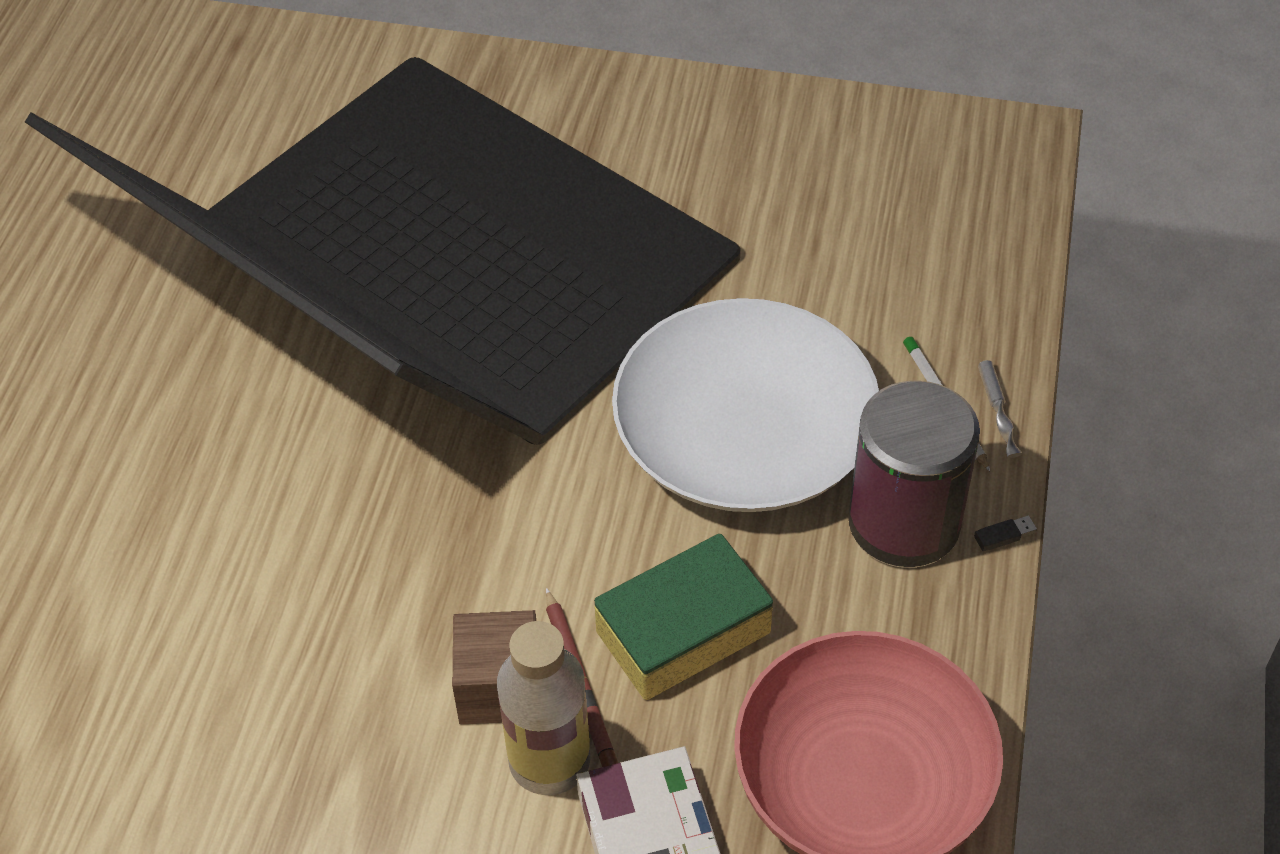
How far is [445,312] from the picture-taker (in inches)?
54.20

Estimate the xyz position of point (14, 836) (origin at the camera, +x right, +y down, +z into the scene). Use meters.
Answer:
(-0.373, 0.244, 1.146)

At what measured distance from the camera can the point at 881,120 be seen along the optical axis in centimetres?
150.9

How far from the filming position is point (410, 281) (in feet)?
4.58

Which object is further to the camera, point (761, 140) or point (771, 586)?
point (761, 140)

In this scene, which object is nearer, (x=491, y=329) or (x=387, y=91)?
(x=491, y=329)

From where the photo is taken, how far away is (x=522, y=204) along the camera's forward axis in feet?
4.73

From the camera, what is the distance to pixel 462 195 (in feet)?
4.75

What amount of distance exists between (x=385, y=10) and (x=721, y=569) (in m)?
1.77

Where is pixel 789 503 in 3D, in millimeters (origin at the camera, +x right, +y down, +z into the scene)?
(96, 49, 1235)

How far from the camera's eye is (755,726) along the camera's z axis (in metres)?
1.15

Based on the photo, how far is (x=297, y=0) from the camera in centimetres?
279.5

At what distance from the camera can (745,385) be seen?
134.2 cm

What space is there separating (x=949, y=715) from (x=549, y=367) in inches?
14.90

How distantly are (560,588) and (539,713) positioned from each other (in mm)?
175

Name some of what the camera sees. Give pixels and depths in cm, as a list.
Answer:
- laptop (454,246): 141.6 cm

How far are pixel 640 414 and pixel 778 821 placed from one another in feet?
1.03

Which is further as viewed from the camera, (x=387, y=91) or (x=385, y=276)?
(x=387, y=91)
